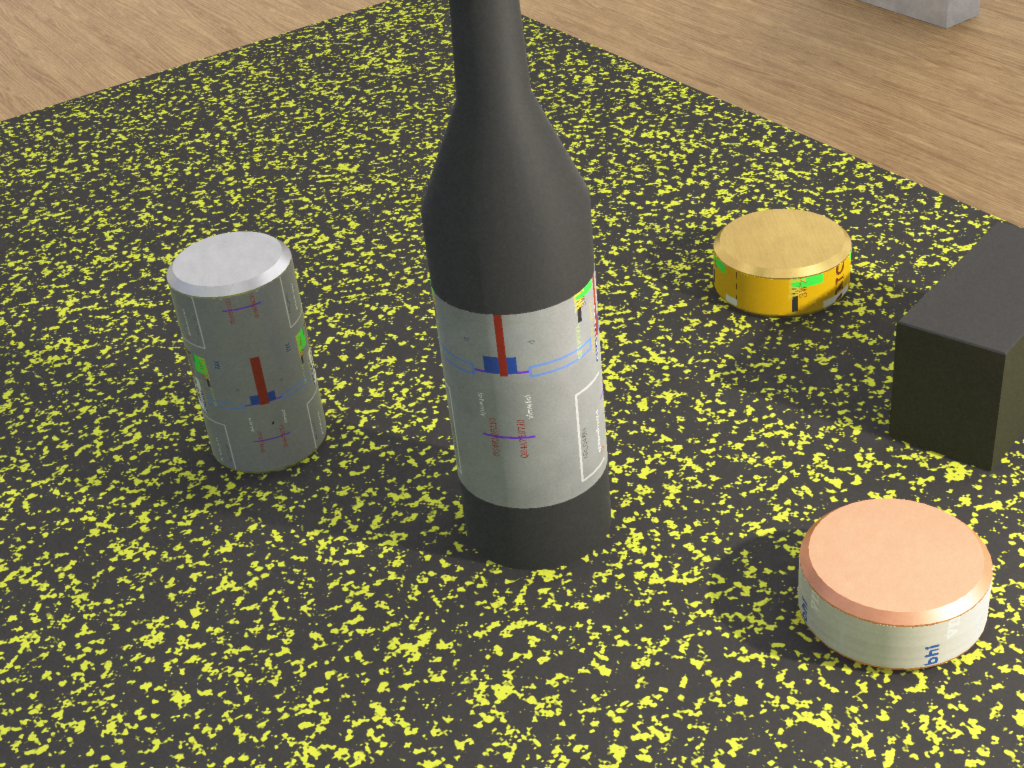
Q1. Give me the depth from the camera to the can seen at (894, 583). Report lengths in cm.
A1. about 62.7 centimetres

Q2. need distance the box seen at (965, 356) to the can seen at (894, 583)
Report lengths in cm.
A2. about 14.5 centimetres

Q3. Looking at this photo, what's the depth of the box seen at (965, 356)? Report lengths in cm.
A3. about 71.2 centimetres

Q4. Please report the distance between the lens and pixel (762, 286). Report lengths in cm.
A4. about 86.3 centimetres

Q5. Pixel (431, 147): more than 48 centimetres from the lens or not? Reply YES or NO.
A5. YES

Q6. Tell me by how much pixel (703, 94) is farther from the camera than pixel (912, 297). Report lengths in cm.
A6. about 28.1 centimetres

